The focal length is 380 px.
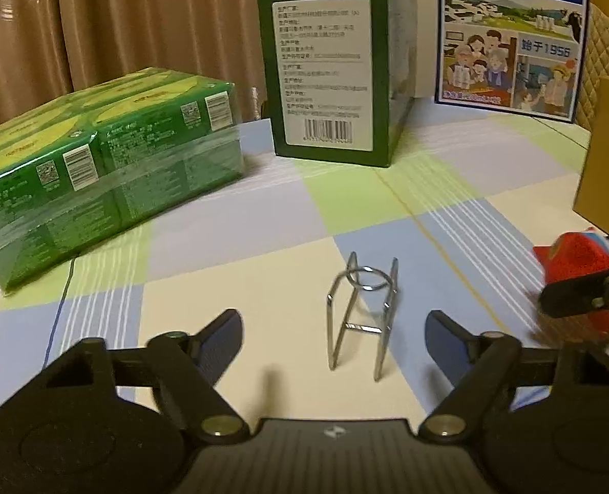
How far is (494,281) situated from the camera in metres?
0.236

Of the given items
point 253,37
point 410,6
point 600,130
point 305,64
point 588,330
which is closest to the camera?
point 588,330

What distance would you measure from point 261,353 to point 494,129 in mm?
415

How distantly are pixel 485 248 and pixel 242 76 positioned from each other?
1.144 metres

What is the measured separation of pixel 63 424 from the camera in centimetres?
5.6

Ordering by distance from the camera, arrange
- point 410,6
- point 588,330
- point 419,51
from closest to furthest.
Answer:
1. point 588,330
2. point 410,6
3. point 419,51

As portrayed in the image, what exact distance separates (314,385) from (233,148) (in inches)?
9.35

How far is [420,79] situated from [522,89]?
0.167 m

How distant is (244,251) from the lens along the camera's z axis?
0.285 metres

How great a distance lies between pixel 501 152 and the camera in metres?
0.388

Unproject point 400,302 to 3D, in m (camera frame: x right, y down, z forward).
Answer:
(0.059, 0.035, 0.232)

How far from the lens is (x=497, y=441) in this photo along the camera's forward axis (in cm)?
5.3

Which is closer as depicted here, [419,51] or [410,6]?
[410,6]

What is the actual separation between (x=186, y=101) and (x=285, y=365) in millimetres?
229

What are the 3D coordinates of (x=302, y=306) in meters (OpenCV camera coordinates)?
(-0.002, 0.037, 0.237)

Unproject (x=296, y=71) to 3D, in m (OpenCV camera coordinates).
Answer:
(-0.009, -0.168, 0.339)

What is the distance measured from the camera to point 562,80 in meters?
0.420

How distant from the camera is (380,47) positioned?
0.298 m

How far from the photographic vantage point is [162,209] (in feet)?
1.086

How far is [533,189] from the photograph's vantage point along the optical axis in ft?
1.051

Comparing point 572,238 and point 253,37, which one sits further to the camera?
point 253,37

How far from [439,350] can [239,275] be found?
16.5cm

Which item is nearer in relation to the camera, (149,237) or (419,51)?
(149,237)
